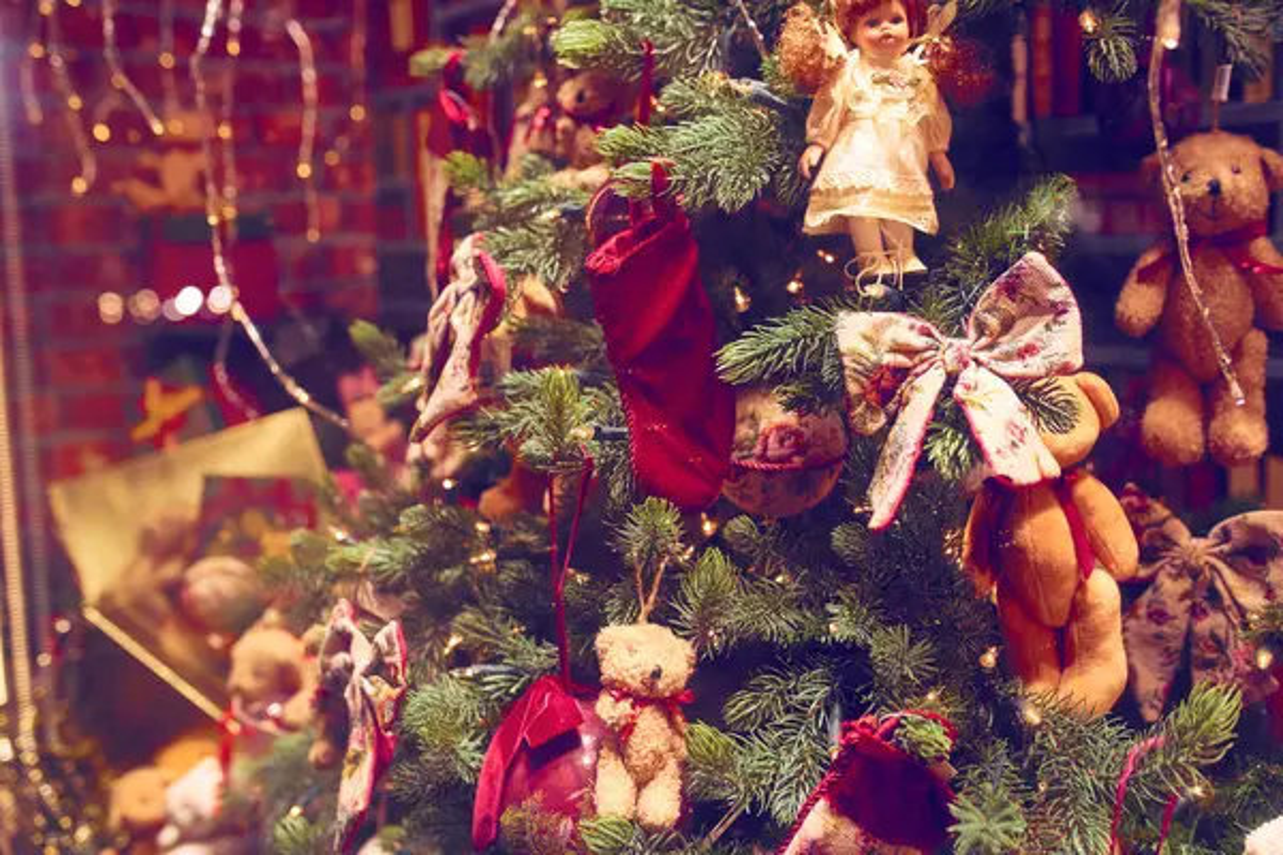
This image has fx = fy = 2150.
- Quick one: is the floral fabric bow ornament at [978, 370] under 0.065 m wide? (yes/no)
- no
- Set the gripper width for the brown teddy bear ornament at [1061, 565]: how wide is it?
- about 0.11 m
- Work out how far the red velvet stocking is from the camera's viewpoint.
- about 1.38 m
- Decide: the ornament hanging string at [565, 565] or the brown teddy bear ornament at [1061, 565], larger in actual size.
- the brown teddy bear ornament
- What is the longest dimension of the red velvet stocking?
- about 0.22 m
